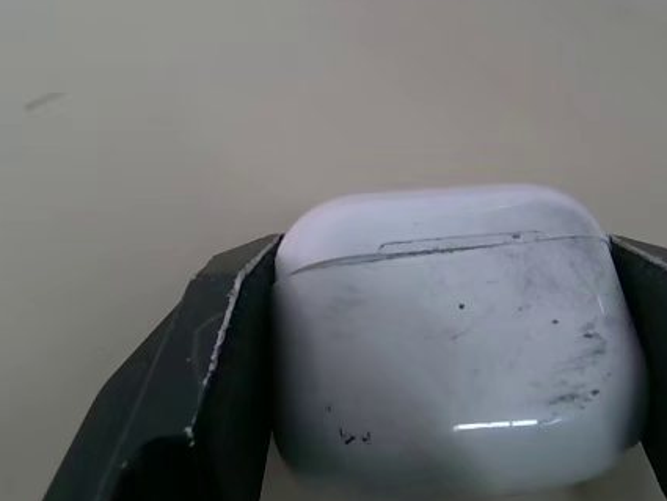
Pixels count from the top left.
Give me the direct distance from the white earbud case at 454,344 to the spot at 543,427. 1.4 cm.
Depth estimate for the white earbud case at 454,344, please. 7.7 cm.
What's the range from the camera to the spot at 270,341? 8.5 cm.
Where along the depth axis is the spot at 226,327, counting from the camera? 7.1 cm.
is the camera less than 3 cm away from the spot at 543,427 No.
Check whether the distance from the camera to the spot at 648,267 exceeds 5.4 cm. Yes.
